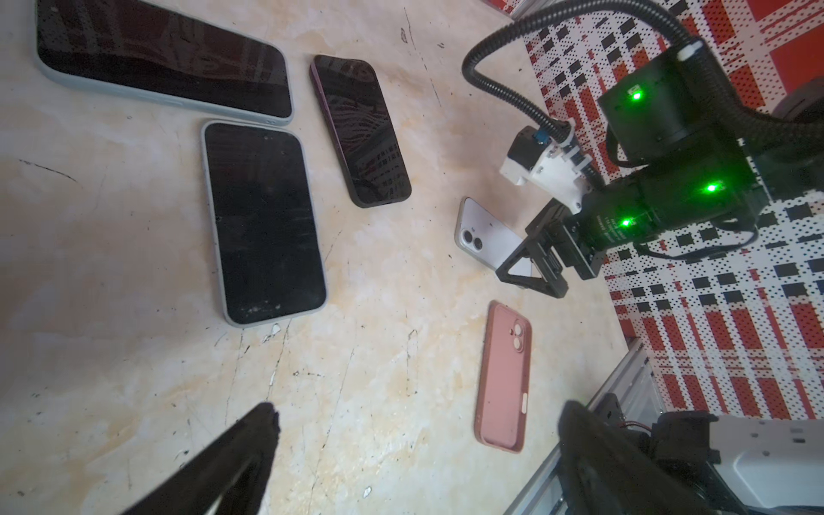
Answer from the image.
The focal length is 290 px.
Would you say the claw sits to the right of the phone case seen at (507, 347)? (yes/no) no
So in this frame, is the gripper off to the left or the right of the white phone seen at (487, 240)? left
Compared to the white phone seen at (487, 240), which way vertically is the phone case seen at (507, 347) in the image, down or up? down
Would the fingertips end up beyond the phone case seen at (507, 347) if the gripper moved forward exactly 0.12 metres? (yes/no) no
